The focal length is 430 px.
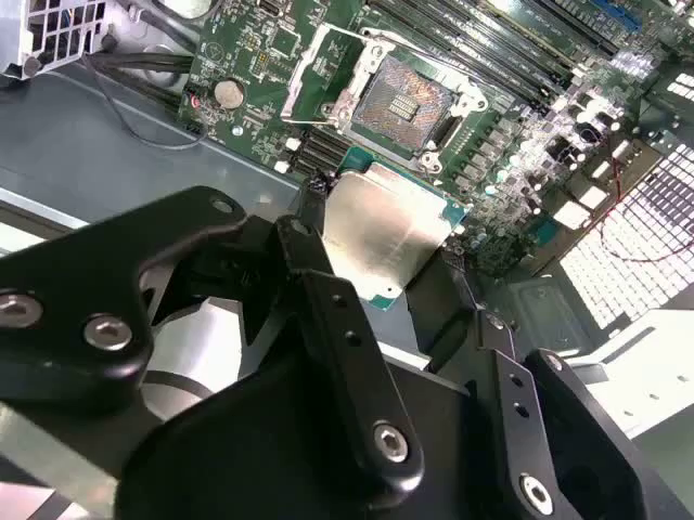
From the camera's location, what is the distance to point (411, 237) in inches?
5.80

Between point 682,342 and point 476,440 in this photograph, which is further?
point 682,342

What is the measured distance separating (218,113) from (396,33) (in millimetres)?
137

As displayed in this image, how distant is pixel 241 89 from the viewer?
30.0cm

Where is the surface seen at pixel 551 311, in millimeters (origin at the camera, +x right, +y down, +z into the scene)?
(146, 38, 304)

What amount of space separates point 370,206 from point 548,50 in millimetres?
221

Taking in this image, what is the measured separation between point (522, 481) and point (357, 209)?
0.093m

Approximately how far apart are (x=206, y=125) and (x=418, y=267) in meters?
0.231

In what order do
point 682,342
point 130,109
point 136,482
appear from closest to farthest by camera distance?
point 136,482
point 682,342
point 130,109

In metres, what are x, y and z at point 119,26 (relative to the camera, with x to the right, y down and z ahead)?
(-0.158, -0.162, 0.296)

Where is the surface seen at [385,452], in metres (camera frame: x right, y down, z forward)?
(0.006, 0.028, 0.062)

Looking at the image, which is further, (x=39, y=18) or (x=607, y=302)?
(x=607, y=302)

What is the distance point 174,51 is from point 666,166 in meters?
0.349

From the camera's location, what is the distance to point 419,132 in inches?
12.36

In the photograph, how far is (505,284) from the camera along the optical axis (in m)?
0.345

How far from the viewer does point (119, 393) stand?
60mm

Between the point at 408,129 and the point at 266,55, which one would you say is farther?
the point at 408,129

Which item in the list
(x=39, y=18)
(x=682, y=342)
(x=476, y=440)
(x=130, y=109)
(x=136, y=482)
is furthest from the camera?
(x=130, y=109)

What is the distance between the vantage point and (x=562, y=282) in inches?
12.74

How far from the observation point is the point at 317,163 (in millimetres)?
332

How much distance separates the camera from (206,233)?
94 mm

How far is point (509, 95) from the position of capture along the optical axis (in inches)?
11.76

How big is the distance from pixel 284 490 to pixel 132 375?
2.7cm
